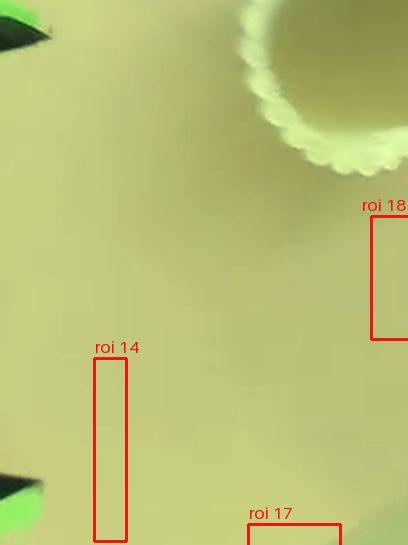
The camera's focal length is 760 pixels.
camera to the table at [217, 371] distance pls about 0.274 m
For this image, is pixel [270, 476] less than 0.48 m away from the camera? yes
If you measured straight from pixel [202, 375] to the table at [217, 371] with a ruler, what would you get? about 0.006 m
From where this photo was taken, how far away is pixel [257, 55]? about 0.273 m
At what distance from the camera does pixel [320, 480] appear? about 0.293 m
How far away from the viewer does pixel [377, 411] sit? about 0.301 m
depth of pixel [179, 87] about 0.264 m
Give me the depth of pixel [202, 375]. about 0.272 m
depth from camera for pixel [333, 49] about 0.234 m
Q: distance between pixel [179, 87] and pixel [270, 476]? about 0.149 m
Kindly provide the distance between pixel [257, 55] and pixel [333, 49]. about 0.046 m
